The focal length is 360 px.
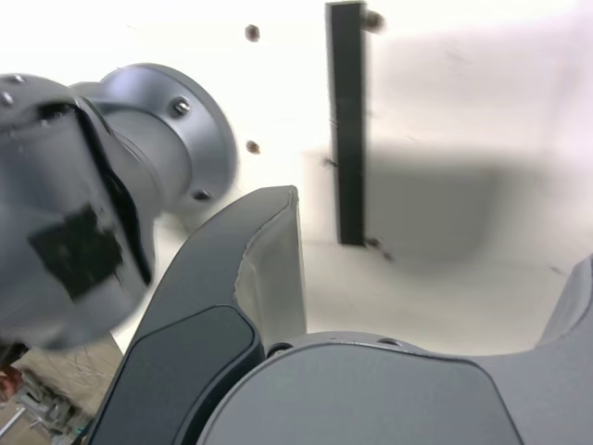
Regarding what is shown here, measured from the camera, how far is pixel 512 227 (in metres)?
0.21

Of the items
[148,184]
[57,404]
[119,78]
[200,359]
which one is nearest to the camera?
[200,359]

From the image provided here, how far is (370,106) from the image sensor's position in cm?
19.9

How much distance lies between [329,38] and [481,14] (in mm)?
70

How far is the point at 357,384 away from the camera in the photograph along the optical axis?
55 millimetres

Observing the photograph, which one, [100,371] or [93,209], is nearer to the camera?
[93,209]

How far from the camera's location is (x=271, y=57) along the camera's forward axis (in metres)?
0.20

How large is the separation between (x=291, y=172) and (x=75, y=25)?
6.35 inches

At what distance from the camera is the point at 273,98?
212 millimetres

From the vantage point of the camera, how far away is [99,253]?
16.2cm

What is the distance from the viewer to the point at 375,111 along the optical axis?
19.9 centimetres

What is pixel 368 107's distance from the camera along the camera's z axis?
0.20m

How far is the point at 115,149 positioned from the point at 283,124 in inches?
3.75

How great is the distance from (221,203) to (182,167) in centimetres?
4.9

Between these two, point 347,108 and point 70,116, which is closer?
point 70,116

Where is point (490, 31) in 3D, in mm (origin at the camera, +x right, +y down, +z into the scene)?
(90, -88, 165)

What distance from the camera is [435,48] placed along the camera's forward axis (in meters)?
0.17

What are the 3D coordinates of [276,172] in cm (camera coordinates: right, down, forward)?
(-1.1, -3.3, 24.0)

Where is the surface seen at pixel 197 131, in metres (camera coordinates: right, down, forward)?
(-0.059, -0.056, 0.222)

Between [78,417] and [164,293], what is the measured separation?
3.67 metres

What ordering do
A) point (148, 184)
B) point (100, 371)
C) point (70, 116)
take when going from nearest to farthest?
point (70, 116) → point (148, 184) → point (100, 371)

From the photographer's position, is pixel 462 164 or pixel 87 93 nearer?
pixel 462 164

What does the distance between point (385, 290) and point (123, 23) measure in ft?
0.81
